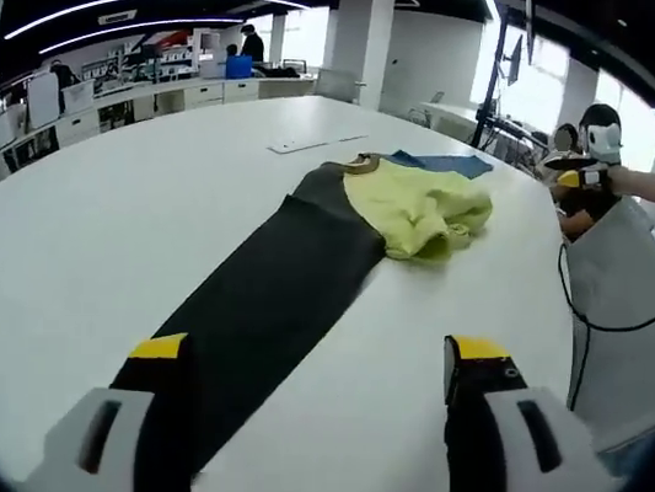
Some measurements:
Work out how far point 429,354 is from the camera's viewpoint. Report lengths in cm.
19.0

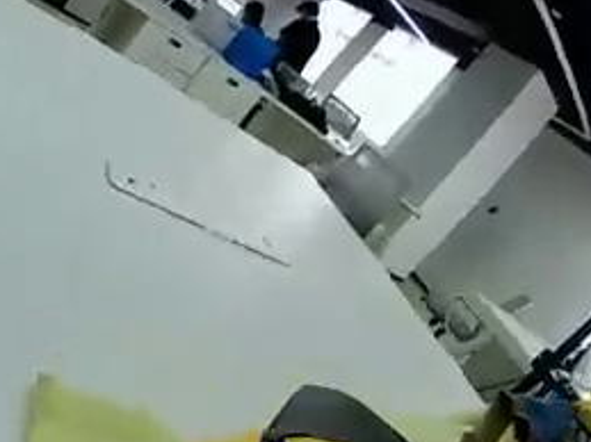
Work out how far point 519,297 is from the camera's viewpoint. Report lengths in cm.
321.6

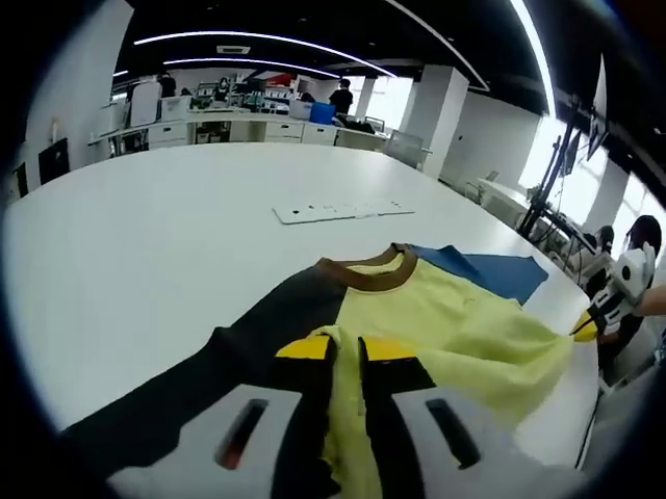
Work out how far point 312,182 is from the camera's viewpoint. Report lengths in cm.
46.3

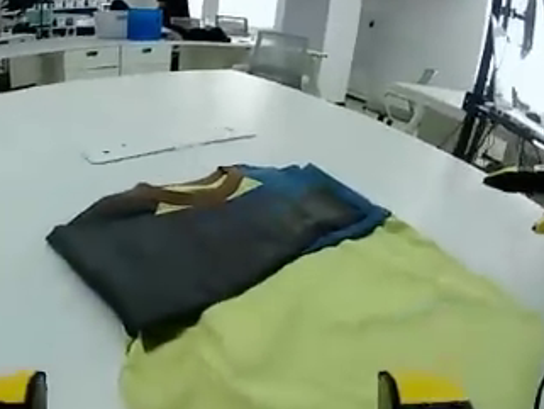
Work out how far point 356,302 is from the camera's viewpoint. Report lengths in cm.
28.2

